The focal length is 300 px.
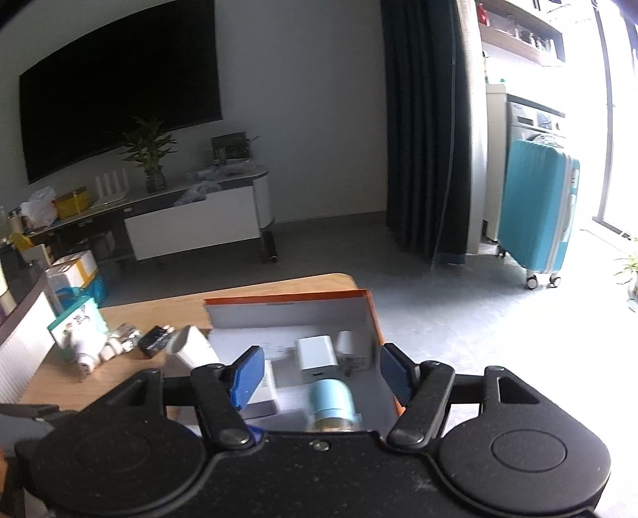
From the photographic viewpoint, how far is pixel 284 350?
36.3 centimetres

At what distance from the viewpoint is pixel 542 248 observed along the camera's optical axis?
3.236 feet

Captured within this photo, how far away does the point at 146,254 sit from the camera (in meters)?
1.165

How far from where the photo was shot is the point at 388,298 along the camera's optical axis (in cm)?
111.4

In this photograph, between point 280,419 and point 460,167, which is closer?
point 280,419

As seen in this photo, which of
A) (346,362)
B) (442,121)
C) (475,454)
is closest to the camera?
(475,454)

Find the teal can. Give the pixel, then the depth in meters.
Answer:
(331, 402), 0.242 meters

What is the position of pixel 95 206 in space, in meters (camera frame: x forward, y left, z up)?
(1.236, 1.226, 0.400)

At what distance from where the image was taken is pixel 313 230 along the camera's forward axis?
67.92 inches

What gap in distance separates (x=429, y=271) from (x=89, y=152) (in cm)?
190.0

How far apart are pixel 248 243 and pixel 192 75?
3.262 feet

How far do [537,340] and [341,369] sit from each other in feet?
2.943

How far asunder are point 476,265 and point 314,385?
1.269 metres

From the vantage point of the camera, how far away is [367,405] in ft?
0.917

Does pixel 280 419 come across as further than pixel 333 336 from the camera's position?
No

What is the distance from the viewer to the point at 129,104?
111.1 cm

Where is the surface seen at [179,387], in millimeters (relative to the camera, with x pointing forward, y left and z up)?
(83, 45, -34)

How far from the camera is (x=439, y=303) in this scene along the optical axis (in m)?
1.058
